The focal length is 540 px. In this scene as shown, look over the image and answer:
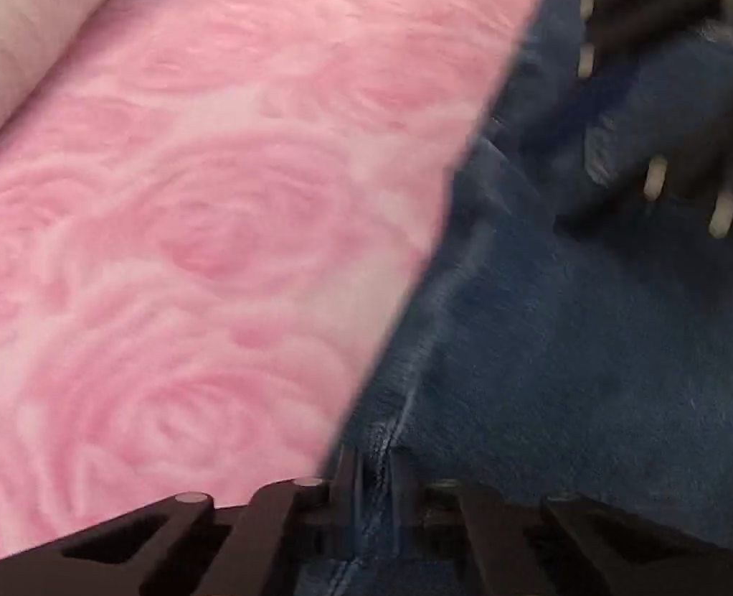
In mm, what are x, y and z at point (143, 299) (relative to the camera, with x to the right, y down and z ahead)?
(-87, 0, 198)

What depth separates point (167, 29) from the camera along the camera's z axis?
0.337m

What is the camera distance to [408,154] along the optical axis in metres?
0.229

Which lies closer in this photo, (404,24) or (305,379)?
(305,379)

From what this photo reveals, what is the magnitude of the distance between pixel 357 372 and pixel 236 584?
0.109 meters

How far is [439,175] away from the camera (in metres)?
0.219

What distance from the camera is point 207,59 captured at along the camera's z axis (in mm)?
300

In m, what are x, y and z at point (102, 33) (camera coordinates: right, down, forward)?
(-0.213, -0.216, 0.356)

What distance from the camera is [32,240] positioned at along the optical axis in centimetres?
22.5

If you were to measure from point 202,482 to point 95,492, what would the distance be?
0.040 m

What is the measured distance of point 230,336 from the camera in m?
0.185

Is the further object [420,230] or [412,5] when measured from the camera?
[412,5]

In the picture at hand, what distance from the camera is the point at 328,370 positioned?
17.3cm

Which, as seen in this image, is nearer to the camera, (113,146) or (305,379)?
(305,379)

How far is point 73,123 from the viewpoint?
0.923 ft

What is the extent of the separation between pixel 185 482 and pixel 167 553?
90 mm

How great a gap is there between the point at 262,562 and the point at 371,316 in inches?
4.69
